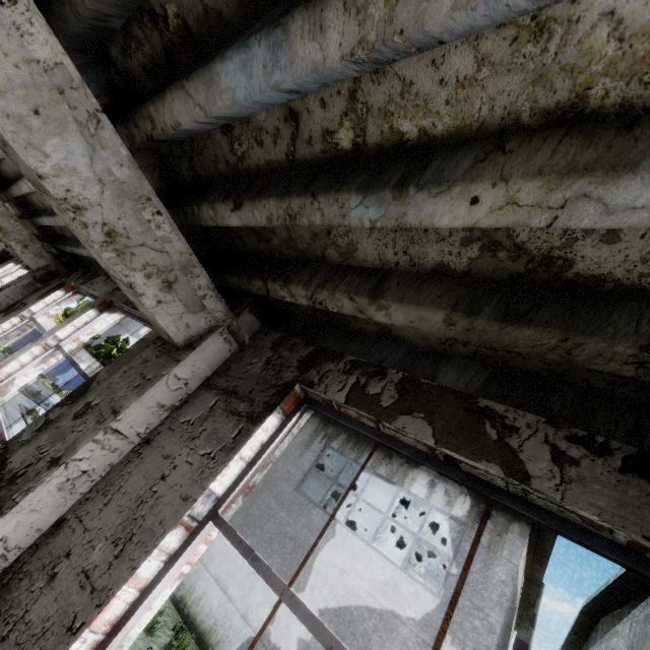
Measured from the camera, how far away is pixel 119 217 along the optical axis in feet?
6.03

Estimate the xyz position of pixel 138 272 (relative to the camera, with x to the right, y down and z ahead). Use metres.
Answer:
(-1.15, -0.32, 2.00)

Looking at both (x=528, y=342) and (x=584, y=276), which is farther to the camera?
(x=528, y=342)

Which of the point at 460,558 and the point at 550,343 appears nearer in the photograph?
the point at 550,343

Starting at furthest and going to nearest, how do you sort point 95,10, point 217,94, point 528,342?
point 95,10 > point 217,94 > point 528,342

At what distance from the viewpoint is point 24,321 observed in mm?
5289

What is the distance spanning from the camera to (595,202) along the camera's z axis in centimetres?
80

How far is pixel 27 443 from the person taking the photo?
6.81 ft

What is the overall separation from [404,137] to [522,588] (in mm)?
20468

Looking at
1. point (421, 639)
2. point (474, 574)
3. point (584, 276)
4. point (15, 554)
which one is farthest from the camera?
point (474, 574)

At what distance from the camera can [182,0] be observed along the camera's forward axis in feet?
4.31

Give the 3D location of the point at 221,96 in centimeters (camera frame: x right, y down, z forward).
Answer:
(-41, -91, 130)

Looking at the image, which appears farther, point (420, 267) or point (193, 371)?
point (193, 371)

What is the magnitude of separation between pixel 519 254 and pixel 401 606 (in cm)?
1096

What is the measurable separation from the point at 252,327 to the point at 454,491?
10.6m

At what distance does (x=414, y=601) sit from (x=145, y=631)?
22.6 feet

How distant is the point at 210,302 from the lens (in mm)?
2273

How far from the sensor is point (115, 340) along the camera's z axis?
42156 millimetres

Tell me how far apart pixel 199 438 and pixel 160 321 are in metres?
0.82

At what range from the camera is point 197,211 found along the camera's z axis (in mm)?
2039

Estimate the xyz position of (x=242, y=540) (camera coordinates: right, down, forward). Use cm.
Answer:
(-39, 102, 154)

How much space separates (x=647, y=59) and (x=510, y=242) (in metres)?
0.53

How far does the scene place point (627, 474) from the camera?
1.16 m
